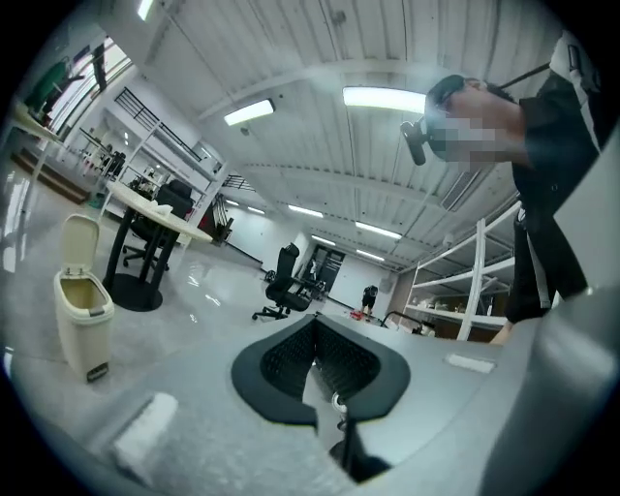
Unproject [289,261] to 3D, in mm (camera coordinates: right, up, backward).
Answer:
(-330, -228, -2095)

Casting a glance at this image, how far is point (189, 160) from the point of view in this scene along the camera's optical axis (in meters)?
2.38

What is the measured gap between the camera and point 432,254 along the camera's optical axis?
368.8 centimetres

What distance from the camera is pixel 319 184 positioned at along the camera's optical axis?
3.47 metres

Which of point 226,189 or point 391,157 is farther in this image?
point 226,189

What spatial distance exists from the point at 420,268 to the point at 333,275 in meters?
3.89

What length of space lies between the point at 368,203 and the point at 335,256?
337.2 centimetres

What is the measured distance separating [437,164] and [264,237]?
5.65 m

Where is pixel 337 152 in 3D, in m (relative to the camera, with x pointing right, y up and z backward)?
(0.450, 1.634, -2.306)

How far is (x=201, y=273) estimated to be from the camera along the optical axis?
217.5 centimetres

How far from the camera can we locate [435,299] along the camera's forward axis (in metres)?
2.12

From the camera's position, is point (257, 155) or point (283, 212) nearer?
point (257, 155)

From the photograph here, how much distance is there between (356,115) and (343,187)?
5.570ft

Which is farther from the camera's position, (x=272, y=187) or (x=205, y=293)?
(x=272, y=187)

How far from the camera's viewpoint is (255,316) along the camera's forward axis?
1696 millimetres

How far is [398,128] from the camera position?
1416 mm

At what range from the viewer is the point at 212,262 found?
3.35 m
